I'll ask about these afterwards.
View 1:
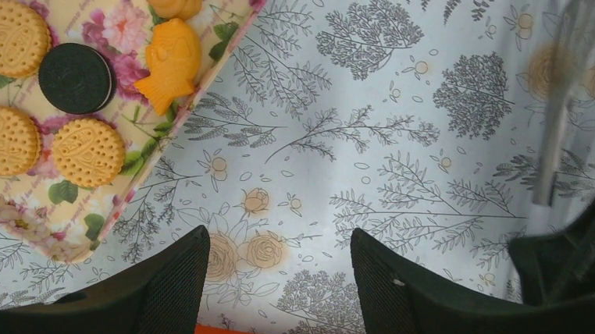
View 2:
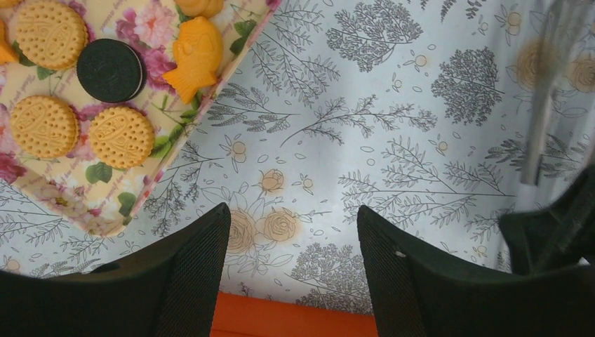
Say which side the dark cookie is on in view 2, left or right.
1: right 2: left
2
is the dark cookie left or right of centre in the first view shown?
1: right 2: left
2
